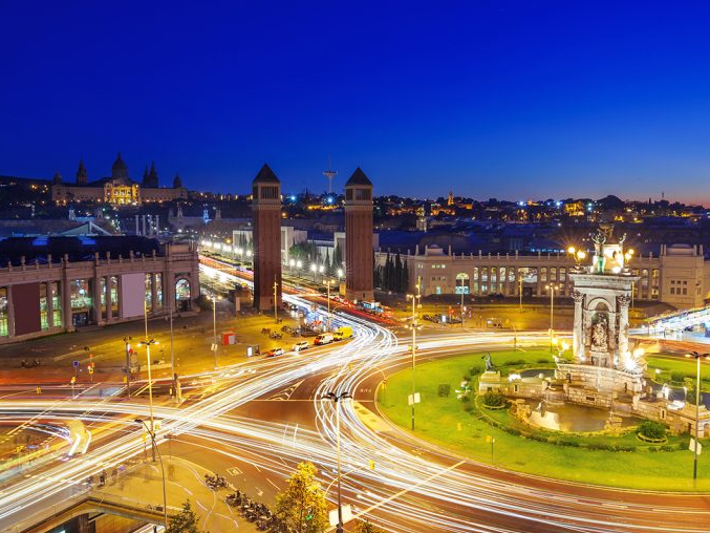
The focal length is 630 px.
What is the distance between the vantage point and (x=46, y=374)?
231ft

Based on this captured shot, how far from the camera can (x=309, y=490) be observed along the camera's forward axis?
26134 mm

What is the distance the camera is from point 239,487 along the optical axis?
3898 cm

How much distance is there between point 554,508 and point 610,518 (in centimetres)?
300

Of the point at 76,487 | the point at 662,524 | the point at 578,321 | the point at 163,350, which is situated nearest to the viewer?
the point at 662,524

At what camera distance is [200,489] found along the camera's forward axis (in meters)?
38.4

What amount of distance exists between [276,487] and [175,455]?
9.42 m

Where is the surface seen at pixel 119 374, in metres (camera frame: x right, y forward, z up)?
(-25.29, 69.09, -11.58)

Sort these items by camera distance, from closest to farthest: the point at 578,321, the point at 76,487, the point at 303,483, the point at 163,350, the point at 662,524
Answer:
the point at 303,483 → the point at 662,524 → the point at 76,487 → the point at 578,321 → the point at 163,350

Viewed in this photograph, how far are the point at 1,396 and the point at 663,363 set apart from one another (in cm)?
6853

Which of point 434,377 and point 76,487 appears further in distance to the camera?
point 434,377

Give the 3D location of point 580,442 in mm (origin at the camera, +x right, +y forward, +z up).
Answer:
(16068, 44389, -12515)

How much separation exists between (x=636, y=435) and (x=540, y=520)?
1677 centimetres

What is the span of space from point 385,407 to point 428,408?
3.71 m

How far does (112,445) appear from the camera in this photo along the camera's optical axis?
4651 centimetres

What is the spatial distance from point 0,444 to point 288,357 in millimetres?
34025

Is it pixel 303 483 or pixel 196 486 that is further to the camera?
pixel 196 486

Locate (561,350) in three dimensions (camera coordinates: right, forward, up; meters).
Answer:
(23.78, 71.65, -9.73)

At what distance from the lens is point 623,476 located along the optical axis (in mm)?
38462

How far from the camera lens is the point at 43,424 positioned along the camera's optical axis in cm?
5224

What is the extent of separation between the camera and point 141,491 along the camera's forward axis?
123ft

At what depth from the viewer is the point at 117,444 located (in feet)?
153

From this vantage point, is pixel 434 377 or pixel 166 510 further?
pixel 434 377
